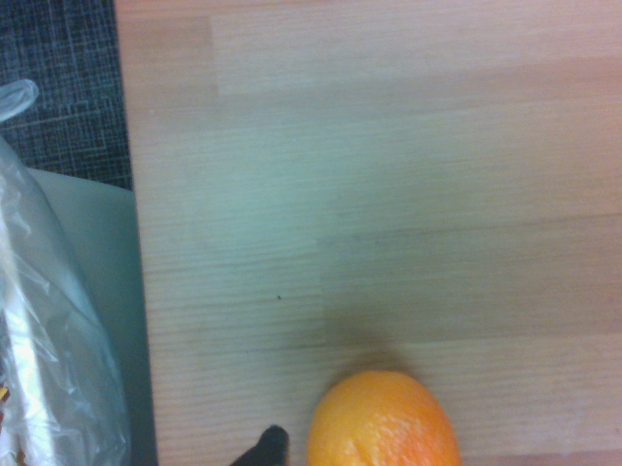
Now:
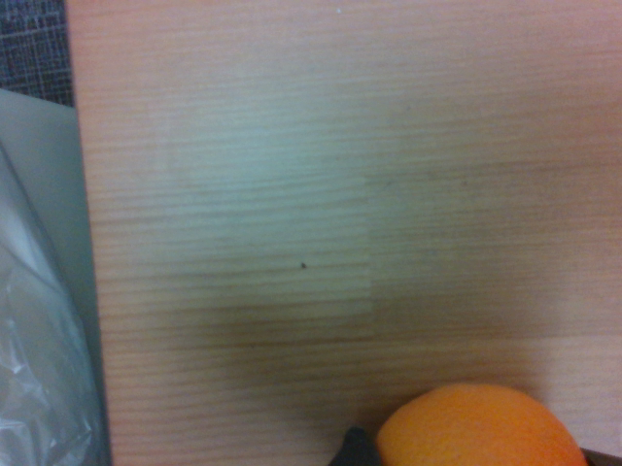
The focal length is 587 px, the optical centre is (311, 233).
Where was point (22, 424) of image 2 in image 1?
[77, 431]
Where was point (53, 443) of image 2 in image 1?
[98, 450]
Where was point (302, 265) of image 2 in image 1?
[278, 297]
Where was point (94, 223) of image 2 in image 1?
[146, 273]
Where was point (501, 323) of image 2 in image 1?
[406, 331]
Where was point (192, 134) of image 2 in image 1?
[207, 216]
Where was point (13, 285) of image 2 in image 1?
[69, 326]
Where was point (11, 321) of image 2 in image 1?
[67, 353]
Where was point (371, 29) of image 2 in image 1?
[316, 150]
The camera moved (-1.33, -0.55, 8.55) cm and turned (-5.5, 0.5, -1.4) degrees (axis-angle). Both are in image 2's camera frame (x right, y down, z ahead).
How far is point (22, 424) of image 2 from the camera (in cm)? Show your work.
Same point in image 1: (77, 431)
Lens distortion: small
With the camera's turn undone = (77, 431) rotated by (5.5, -0.5, 1.4) degrees = (73, 365)
Parallax in y = 365 - 424 = -59 px
Pixels from centre = 365 - 233 = 132 px
Depth = (focal length · move down - pixels from centre · move ahead) / parallax = (587 · (-0.55) - 132 · 8.55) / (-59) = (-322.85 - 1128.6) / (-59) = -1451.45 / (-59) = 24.6 cm
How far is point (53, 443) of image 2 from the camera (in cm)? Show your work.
Same point in image 1: (98, 450)
Lens distortion: small
With the camera's turn undone = (98, 450) rotated by (5.5, -0.5, 1.4) degrees = (94, 383)
Parallax in y = 383 - 443 = -60 px
Pixels from centre = 383 - 233 = 150 px
Depth = (focal length · move down - pixels from centre · move ahead) / parallax = (587 · (-0.55) - 150 · 8.55) / (-60) = (-322.85 - 1282.5) / (-60) = -1605.35 / (-60) = 26.8 cm
